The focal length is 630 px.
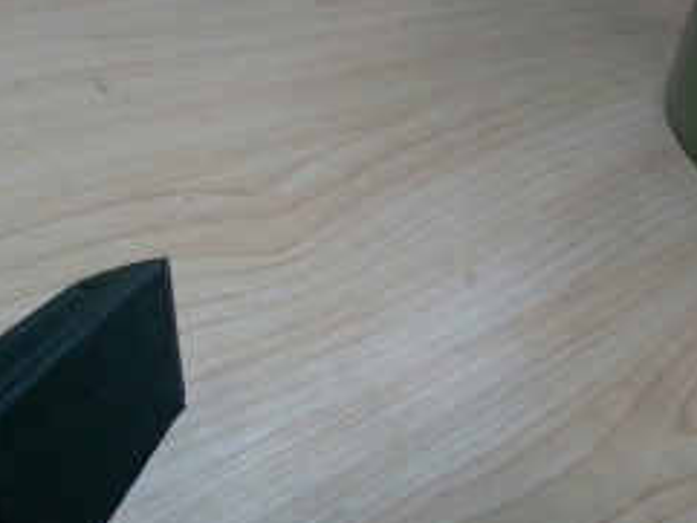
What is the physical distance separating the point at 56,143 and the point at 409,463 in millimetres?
146

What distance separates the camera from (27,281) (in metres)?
0.16

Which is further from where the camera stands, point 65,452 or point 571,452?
point 571,452

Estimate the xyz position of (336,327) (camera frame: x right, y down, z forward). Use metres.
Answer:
(-0.002, 0.016, 0.154)

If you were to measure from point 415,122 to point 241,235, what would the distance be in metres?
0.08

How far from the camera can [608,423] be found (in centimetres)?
13.5

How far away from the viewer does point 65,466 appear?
0.07 m

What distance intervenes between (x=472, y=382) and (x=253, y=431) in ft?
0.16

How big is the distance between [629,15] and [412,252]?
7.59 inches

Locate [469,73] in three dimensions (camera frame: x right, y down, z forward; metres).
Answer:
(0.047, -0.072, 0.238)

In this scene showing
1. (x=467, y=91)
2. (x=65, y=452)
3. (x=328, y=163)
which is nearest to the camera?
(x=65, y=452)

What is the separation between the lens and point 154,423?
8.9cm

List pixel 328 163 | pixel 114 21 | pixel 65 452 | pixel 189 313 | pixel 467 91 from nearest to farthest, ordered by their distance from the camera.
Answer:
1. pixel 65 452
2. pixel 189 313
3. pixel 328 163
4. pixel 467 91
5. pixel 114 21

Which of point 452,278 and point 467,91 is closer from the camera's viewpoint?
point 452,278

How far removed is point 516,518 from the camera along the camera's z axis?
0.397 ft

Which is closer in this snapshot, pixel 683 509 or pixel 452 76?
pixel 683 509

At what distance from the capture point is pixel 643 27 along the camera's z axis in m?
0.27

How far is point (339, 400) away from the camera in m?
0.14

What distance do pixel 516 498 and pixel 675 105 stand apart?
0.528ft

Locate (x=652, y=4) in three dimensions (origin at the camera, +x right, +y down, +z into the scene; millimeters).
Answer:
(147, -125, 289)

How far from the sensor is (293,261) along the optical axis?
0.553ft

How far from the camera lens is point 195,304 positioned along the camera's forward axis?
15.8cm
